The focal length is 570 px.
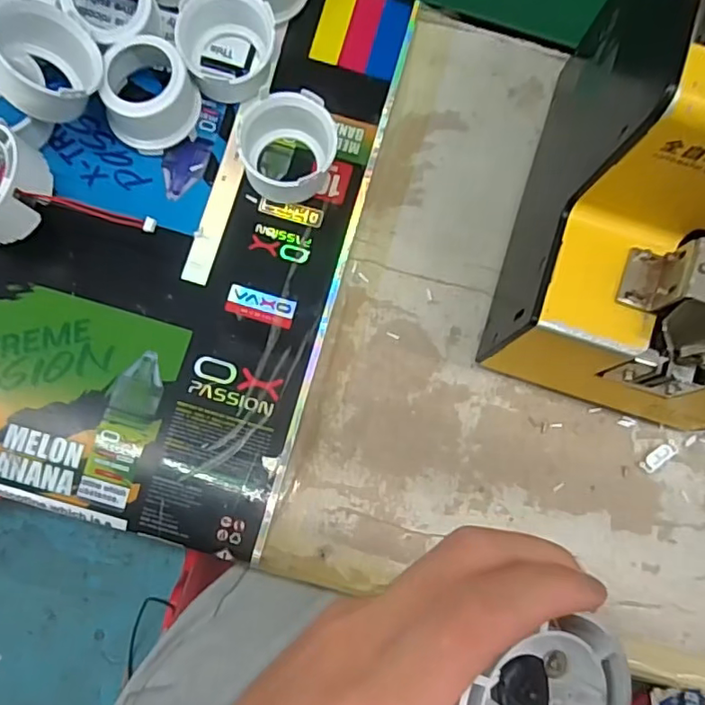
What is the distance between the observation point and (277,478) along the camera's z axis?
0.291 metres

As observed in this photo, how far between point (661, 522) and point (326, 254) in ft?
0.778

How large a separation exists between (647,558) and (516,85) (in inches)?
11.20

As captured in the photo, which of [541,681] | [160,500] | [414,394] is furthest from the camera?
[414,394]

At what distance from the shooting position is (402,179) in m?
0.358

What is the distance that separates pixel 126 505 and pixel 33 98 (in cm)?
22.0

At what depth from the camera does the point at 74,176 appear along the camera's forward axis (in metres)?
0.332

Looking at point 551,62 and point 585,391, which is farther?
point 551,62

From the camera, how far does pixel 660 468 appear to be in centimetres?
32.4

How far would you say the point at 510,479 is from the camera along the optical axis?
1.028 feet

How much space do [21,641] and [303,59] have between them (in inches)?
39.03

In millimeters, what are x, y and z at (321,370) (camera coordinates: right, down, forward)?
(-18, 12, 316)

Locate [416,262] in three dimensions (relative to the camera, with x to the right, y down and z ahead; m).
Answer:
(0.036, -0.049, 0.344)

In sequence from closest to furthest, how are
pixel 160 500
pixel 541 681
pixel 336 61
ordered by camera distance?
pixel 541 681 < pixel 160 500 < pixel 336 61

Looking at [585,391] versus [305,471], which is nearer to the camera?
[305,471]

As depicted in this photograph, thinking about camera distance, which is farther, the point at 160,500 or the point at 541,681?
the point at 160,500

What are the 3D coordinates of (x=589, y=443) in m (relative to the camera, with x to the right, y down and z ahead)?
(0.130, 0.053, 0.325)

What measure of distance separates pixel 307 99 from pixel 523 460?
0.754 ft

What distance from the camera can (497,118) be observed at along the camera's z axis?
37.3cm

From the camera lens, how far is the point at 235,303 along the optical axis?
320 millimetres

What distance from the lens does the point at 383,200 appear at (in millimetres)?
352

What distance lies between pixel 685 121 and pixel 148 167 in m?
0.261

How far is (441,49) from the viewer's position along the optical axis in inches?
14.86
